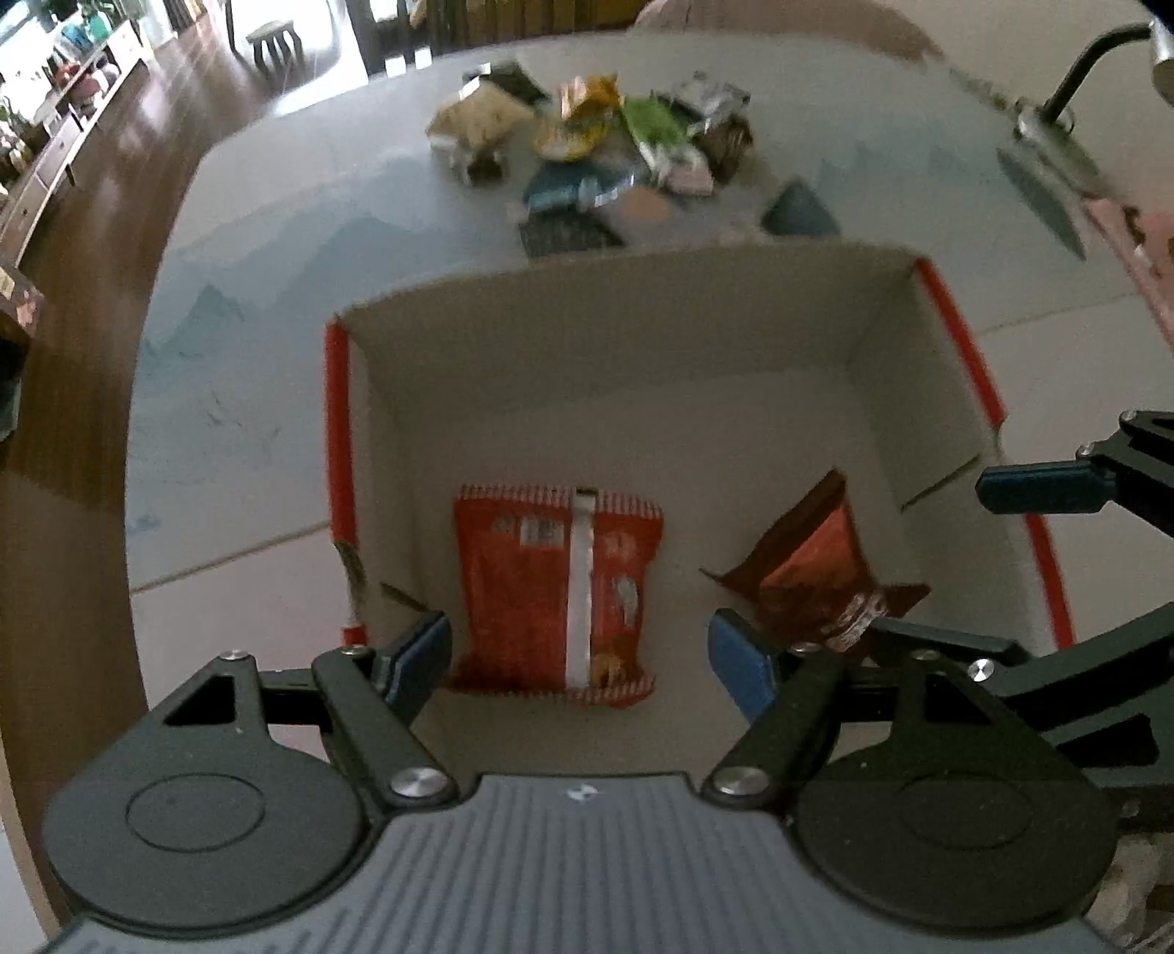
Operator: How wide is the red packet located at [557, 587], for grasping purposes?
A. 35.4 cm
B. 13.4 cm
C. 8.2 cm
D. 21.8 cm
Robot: C
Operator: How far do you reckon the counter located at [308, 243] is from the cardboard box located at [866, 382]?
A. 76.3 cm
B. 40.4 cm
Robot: B
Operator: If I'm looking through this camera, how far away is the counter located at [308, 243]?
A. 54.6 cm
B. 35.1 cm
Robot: B
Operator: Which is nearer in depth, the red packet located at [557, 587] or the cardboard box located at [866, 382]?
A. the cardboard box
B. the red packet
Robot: B
